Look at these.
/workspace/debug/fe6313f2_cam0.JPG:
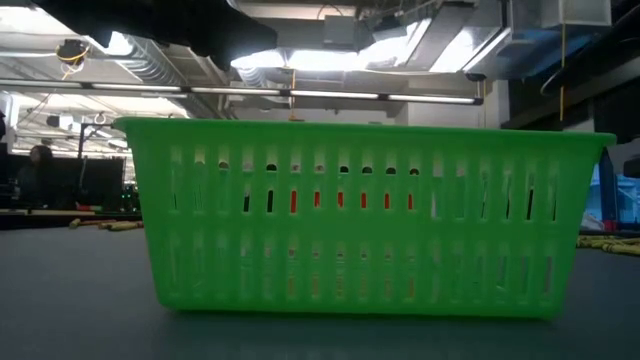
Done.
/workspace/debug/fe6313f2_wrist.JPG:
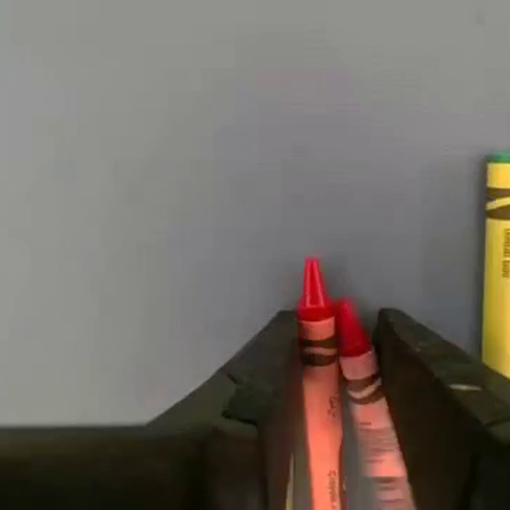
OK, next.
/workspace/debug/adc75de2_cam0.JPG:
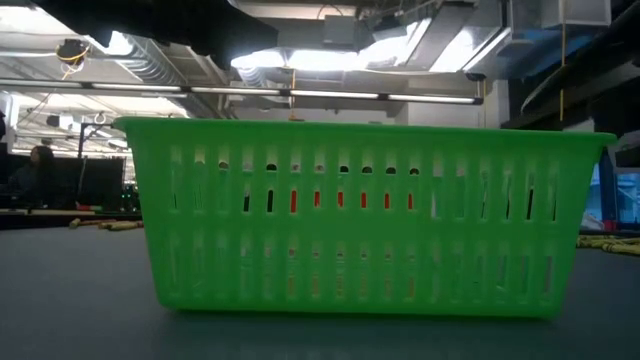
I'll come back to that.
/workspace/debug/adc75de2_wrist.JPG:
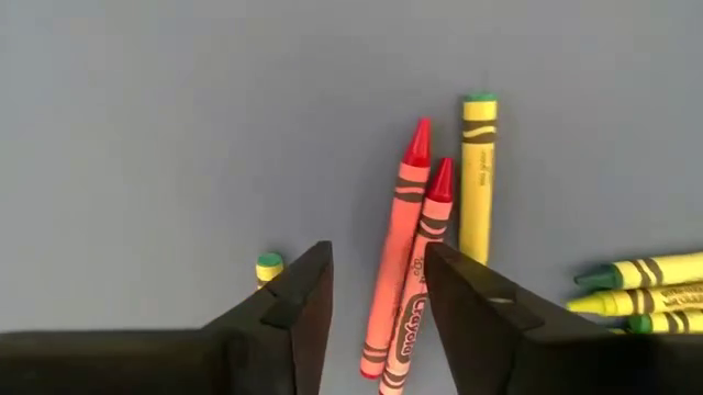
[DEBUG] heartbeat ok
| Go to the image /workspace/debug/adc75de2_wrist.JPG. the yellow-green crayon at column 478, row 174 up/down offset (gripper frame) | up by 2.5cm |
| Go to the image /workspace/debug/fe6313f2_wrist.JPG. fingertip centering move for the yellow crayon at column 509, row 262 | right by 3.1cm / up by 2.2cm |
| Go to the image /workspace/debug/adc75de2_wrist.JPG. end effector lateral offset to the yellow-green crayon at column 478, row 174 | right by 2.7cm |
